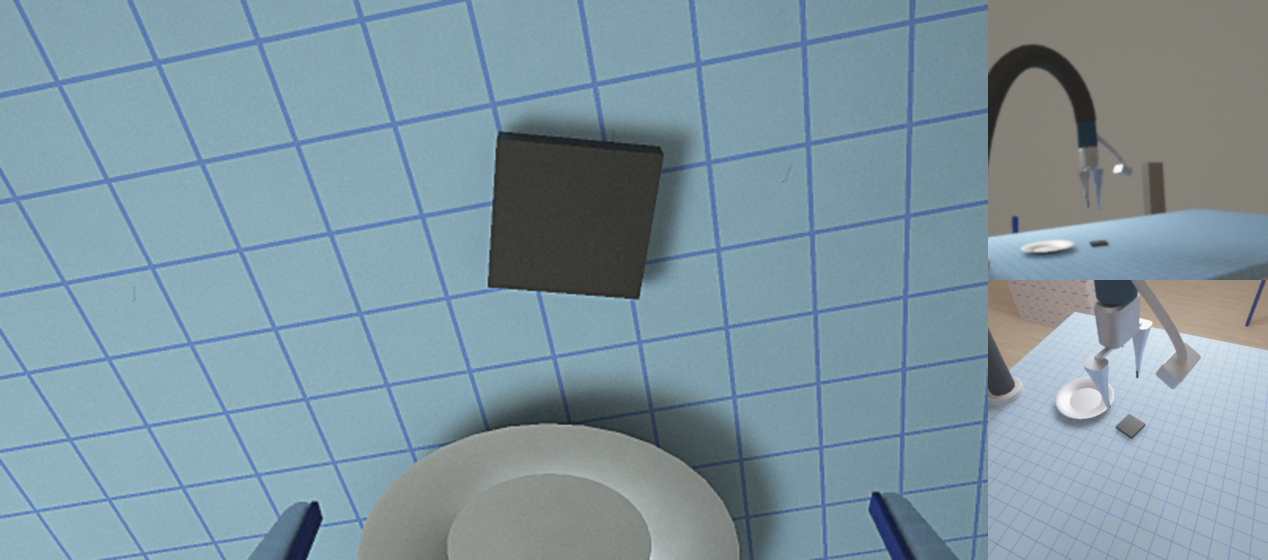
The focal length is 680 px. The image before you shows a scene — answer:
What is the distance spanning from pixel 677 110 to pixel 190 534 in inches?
9.37

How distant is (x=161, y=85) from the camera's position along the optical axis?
0.642 feet

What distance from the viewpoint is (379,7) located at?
180mm

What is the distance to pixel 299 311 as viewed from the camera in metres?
0.228

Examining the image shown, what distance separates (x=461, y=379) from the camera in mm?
236

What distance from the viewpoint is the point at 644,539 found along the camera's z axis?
26.1 centimetres

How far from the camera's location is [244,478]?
10.38 inches

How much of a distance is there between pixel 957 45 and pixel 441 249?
15.7cm

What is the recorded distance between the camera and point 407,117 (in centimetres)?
19.4

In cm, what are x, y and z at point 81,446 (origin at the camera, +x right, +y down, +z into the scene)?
(-14.5, 5.8, 26.1)

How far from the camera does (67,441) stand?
0.260m

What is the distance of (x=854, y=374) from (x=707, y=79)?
0.116m

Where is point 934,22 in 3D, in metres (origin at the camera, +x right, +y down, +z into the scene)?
(0.118, -0.069, 0.169)

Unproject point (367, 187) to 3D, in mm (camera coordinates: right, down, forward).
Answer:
(-37, -27, 205)

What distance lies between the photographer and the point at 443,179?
7.96 inches
